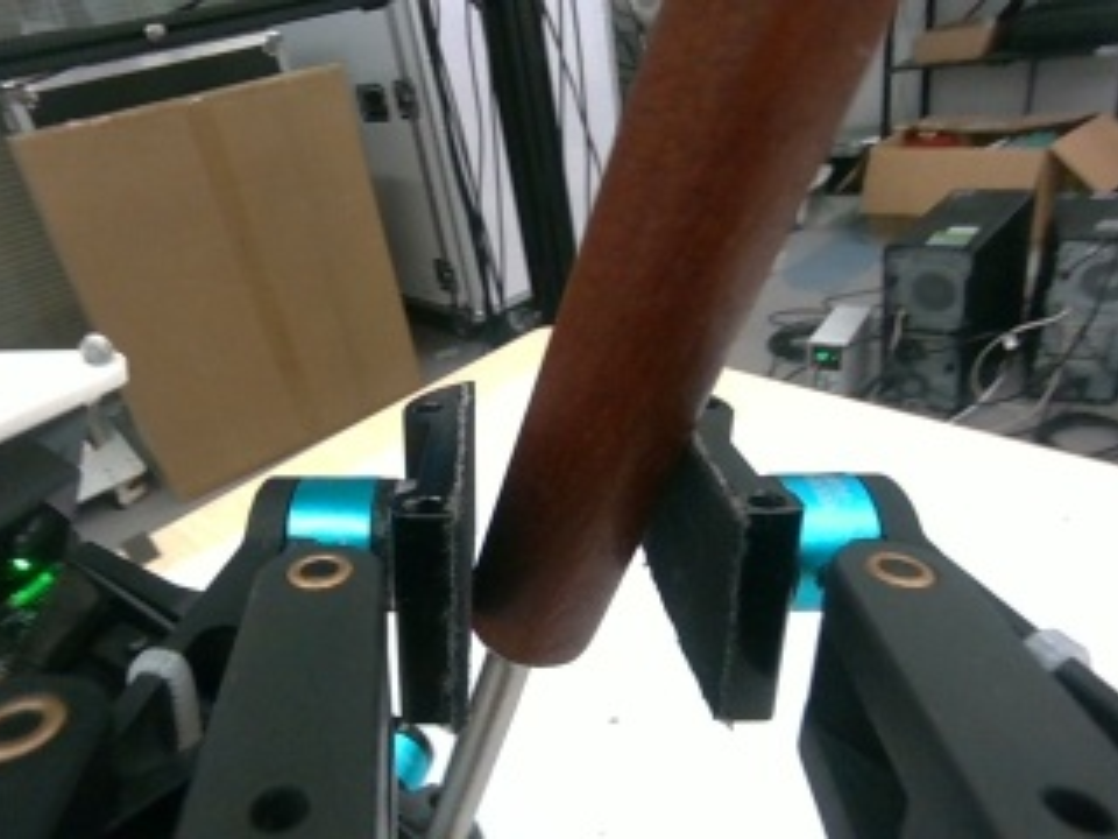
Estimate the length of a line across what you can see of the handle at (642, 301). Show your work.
True span ≈ 1.8 cm
Edges: (573, 268), (728, 342)
Span in pixels = √((728 − 573)² + (342 − 268)²) = 172 px
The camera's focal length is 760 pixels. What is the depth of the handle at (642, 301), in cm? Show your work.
Depth = focal length × true span ÷ span in pixels = 760 × 1.8 ÷ 172 = 8.0 cm
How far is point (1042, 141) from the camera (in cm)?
223.0
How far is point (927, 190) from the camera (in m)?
2.358
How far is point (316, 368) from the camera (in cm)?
205.8
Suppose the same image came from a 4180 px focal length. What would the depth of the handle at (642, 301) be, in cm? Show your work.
Depth = focal length × true span ÷ span in pixels = 4180 × 1.8 ÷ 172 = 43.7 cm
